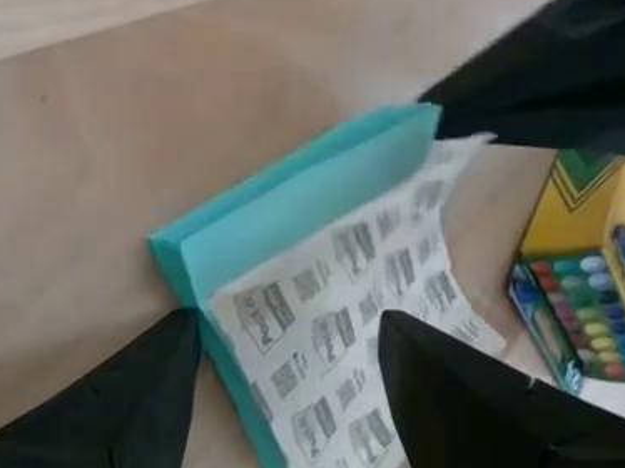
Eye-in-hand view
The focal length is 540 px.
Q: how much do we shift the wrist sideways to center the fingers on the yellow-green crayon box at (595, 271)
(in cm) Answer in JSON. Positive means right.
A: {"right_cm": 11.1}
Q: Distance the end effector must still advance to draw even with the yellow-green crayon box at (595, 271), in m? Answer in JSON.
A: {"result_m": 0.069}
